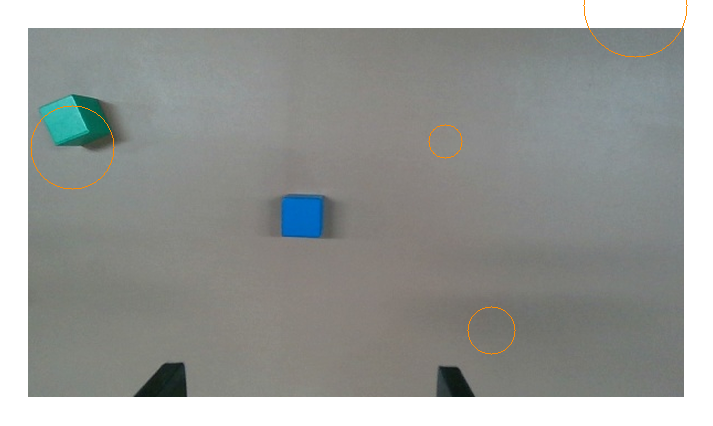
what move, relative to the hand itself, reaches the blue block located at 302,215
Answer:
Along the gripper's own axes, the blue block located at 302,215 is offset from the fingertips by 0.038 meters to the left, 0.023 meters up and 0.372 meters forward.
